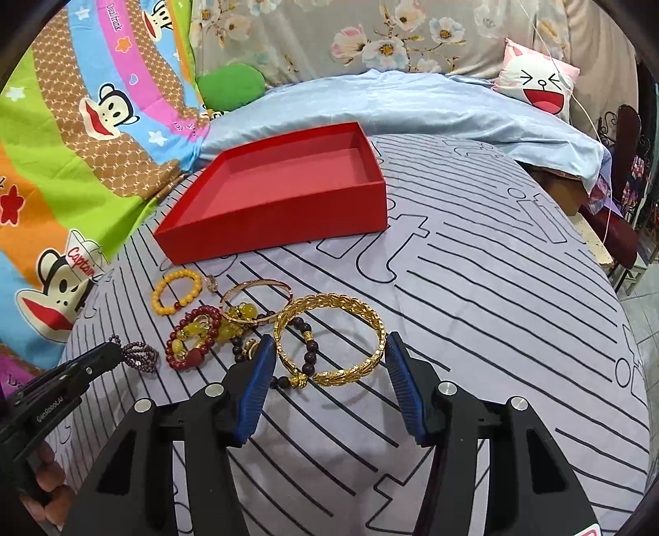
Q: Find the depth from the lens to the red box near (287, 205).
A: 8.0 in.
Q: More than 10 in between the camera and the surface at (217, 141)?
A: Yes.
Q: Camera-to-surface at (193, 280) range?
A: 9.4 in.
